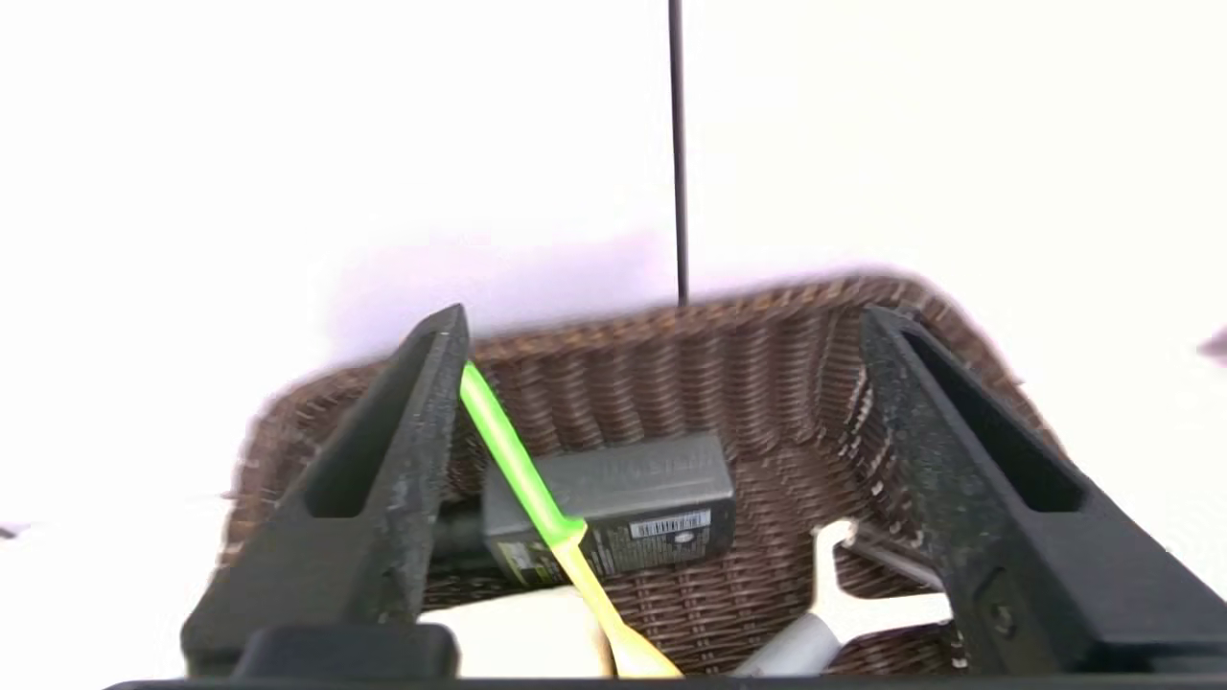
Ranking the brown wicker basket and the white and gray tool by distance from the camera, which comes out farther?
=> Probably the brown wicker basket.
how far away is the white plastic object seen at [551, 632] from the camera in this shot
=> I'd say 261 millimeters.
